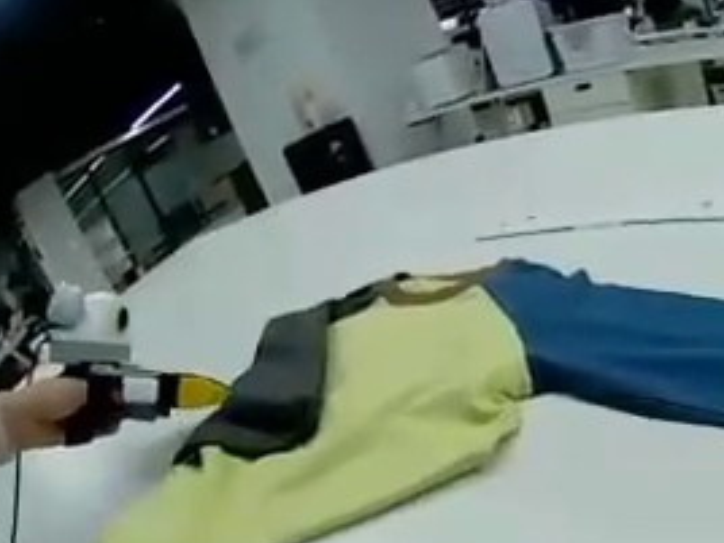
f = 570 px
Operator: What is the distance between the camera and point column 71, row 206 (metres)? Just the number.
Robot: 5.45
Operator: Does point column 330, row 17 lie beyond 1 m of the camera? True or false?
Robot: True
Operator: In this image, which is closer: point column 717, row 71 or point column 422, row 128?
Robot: point column 422, row 128
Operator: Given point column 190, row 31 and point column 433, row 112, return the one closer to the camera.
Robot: point column 433, row 112
